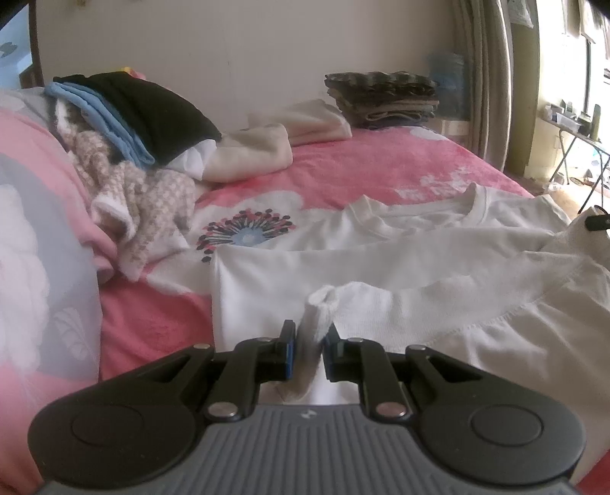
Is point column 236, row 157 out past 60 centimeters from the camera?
nope
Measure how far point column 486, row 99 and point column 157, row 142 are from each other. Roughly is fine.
165 centimeters
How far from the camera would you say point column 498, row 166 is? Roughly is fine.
138 centimeters
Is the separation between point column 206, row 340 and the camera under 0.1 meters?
nope
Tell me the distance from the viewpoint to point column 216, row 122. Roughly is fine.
140 centimeters
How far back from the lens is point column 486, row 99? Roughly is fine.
116 centimeters
